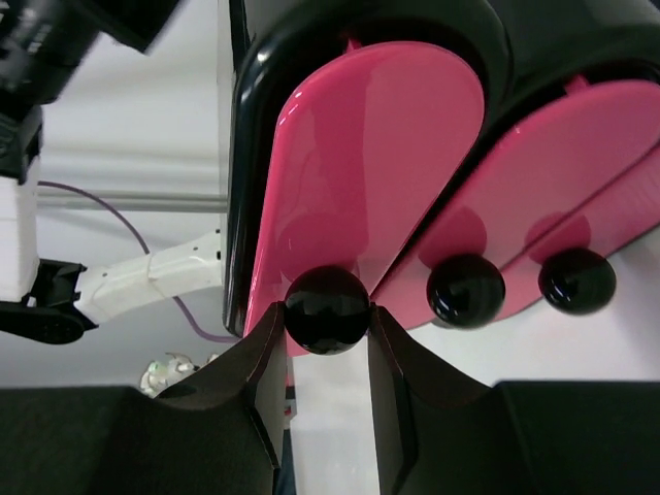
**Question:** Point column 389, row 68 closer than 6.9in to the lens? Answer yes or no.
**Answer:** Yes

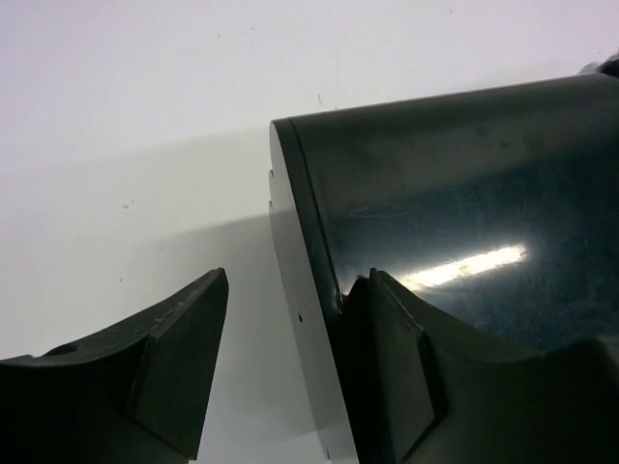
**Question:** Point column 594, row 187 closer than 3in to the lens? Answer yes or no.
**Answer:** No

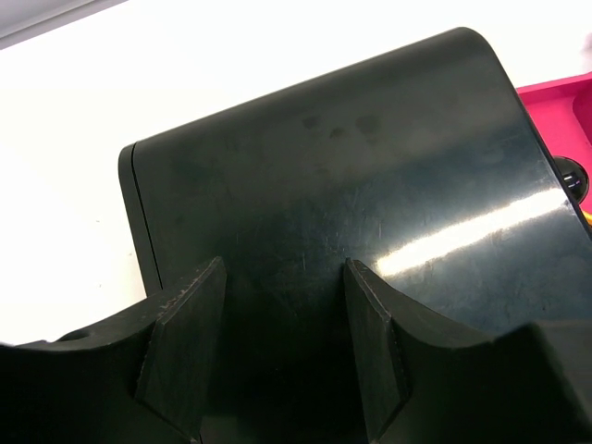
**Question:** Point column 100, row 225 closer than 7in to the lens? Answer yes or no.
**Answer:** No

